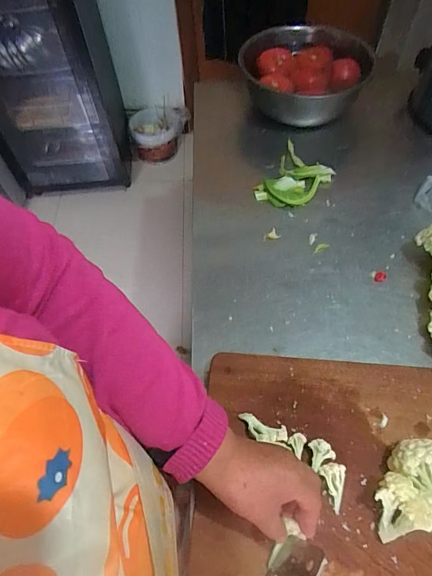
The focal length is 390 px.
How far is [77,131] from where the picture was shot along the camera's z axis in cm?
176.9

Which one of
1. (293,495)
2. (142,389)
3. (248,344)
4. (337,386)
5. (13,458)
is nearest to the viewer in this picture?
(13,458)

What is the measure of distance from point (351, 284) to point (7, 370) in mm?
551

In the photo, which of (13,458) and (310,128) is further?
(310,128)

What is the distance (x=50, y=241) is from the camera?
11.01 inches

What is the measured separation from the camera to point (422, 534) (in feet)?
1.36

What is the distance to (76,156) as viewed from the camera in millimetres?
1826

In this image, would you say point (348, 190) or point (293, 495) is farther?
point (348, 190)

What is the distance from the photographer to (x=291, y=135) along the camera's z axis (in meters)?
0.79

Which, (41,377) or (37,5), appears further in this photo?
(37,5)

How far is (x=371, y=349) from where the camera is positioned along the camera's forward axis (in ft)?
1.84

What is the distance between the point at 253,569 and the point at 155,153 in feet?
5.88

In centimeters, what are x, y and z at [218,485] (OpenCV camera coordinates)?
(0.2, 18.0, 35.7)

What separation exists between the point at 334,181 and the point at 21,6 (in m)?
1.22

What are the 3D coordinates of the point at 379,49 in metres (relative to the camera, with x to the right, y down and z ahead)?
(0.673, -0.981, 1.608)

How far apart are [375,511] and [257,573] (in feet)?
0.48

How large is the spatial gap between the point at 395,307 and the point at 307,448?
266mm

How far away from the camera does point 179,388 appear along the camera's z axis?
1.119ft

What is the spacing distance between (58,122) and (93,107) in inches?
6.68

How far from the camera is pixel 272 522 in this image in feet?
1.25

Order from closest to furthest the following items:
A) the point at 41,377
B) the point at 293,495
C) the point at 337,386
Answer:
the point at 41,377 → the point at 293,495 → the point at 337,386

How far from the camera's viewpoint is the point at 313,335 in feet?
1.91

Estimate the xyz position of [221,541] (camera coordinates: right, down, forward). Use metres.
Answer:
(0.006, 0.277, 0.426)
